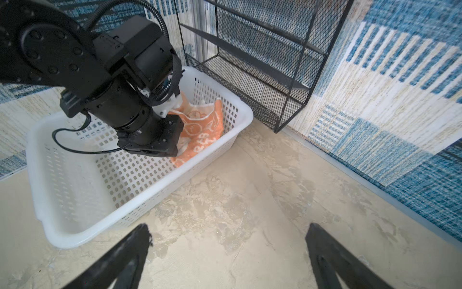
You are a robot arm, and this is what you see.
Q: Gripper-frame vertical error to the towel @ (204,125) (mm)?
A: The up/down offset of the towel @ (204,125) from the tool axis, in the end effector's frame, is 62 millimeters down.
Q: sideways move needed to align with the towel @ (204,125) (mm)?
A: Just about 55 millimeters to the left.
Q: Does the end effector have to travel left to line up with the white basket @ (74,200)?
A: Yes.
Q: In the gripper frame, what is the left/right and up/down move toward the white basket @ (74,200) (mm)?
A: Move the gripper 237 millimeters to the left and 102 millimeters down.
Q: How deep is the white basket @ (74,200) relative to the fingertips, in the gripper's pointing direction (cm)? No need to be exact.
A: Approximately 13 centimeters.
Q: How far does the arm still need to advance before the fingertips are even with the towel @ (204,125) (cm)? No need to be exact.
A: Close to 32 centimeters.
